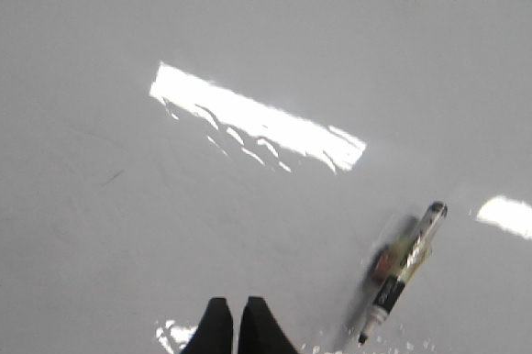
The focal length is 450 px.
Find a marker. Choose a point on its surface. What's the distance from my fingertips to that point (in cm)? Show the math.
Where the fingertips would meet: pixel (237, 330), depth ≈ 11.6 cm
Marker: pixel (410, 249), depth ≈ 34.3 cm
Ahead = object depth - fingertip depth = 34.3 - 11.6 = 22.7 cm
Right of the fingertips ≈ 13.0 cm
Down from the fingertips ≈ 0.3 cm
Straight-line distance = √(ahead² + right² + down²) = √(22.7² + 13.0² + 0.3²) = 26.2 cm
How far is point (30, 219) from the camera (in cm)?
27.2
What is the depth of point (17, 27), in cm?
28.3
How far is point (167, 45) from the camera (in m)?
0.322
